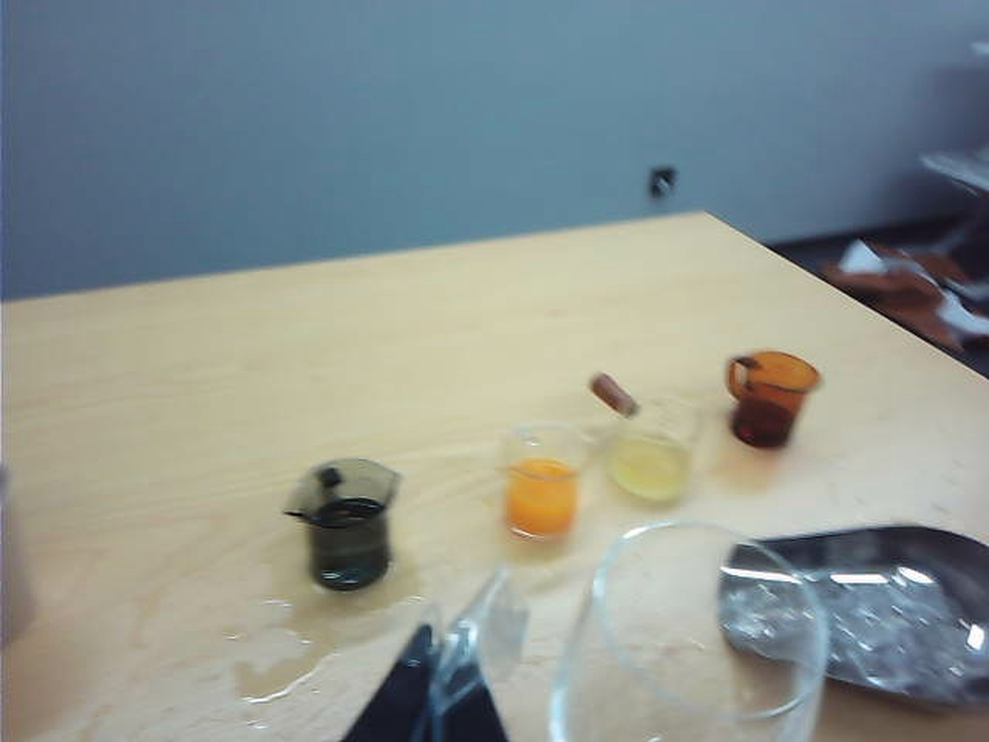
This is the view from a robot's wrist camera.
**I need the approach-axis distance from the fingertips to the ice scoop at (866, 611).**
approx. 22 centimeters

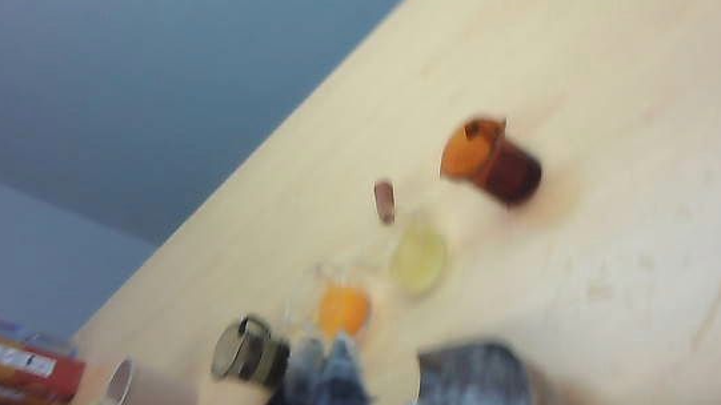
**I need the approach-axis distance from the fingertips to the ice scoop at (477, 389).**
approx. 18 centimeters

